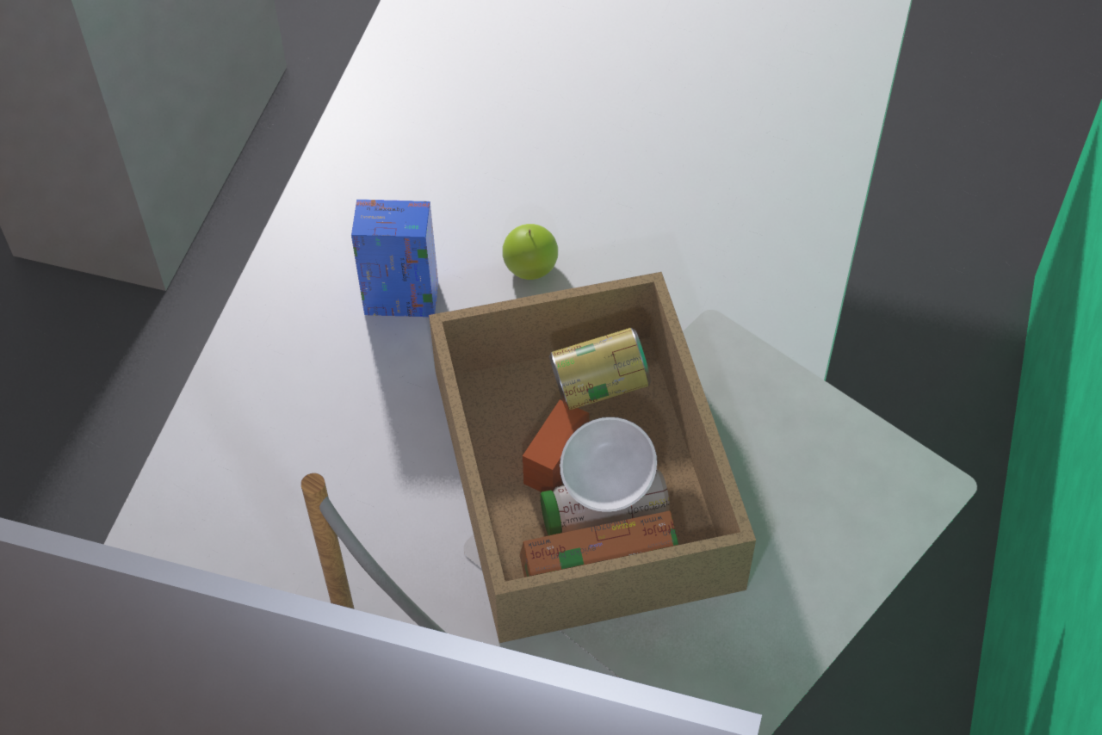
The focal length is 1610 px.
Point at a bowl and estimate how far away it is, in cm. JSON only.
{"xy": [608, 464], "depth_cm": 192.4}
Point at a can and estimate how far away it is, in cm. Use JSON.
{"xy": [600, 368], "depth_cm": 192.9}
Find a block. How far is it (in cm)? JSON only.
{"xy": [551, 447], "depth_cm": 195.0}
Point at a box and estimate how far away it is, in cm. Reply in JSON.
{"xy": [597, 544], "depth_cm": 184.4}
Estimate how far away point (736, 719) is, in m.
1.24
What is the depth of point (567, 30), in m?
2.48
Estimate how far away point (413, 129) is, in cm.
235.8
